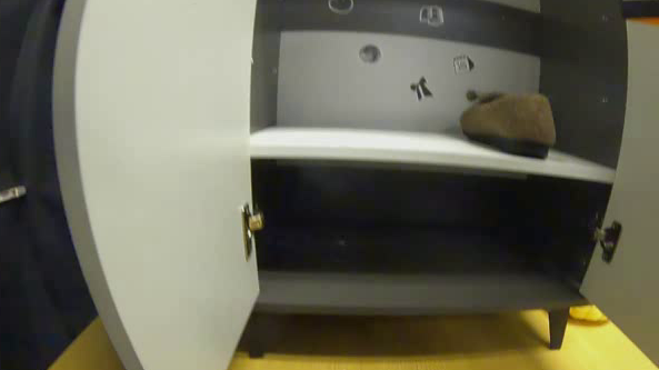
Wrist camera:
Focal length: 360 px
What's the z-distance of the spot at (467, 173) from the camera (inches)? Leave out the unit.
24.9
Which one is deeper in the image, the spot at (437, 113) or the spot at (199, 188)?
spot at (437, 113)
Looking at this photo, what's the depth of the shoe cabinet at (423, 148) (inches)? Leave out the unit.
14.9
